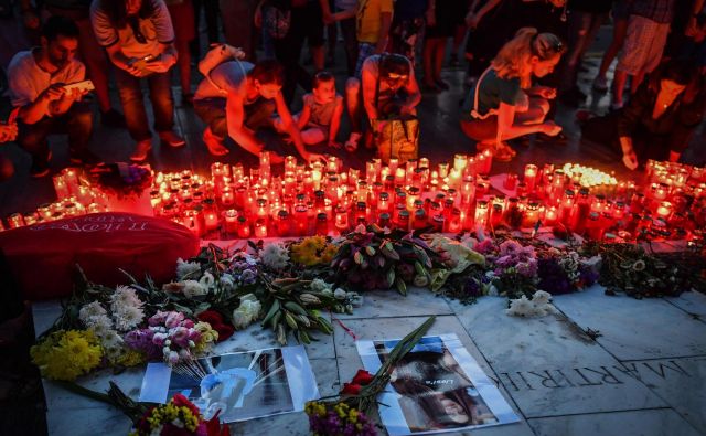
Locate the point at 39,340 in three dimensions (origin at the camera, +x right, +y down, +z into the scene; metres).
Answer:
(-1.43, 0.56, 2.44)

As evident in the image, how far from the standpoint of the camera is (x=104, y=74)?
5277 millimetres

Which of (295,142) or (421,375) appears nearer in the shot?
(421,375)

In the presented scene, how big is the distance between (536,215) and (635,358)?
1410 mm

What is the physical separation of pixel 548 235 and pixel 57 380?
10.0 ft

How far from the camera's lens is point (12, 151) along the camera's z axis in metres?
4.87

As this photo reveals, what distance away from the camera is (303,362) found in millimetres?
2430

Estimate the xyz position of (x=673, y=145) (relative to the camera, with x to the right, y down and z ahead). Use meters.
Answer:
(2.84, -0.65, 4.73)

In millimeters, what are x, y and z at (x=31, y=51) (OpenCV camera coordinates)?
(-2416, -1251, 4012)

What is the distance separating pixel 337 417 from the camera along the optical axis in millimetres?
1838

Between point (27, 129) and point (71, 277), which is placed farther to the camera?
point (27, 129)

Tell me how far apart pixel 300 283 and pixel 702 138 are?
5193 millimetres

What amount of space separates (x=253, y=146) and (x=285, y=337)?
245 centimetres

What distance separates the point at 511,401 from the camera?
2.27 meters

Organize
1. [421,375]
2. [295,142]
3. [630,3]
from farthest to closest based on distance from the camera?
1. [630,3]
2. [295,142]
3. [421,375]

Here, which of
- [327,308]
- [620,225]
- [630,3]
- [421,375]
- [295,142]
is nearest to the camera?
[421,375]

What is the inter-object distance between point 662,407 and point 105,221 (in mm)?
2896

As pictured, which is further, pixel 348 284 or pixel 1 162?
pixel 1 162

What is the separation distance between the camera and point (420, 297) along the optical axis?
2.97 metres

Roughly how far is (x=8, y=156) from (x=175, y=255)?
286 centimetres

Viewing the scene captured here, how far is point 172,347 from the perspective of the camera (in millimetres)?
2389

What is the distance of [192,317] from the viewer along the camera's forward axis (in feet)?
8.56

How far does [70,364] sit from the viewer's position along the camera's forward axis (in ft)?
7.37
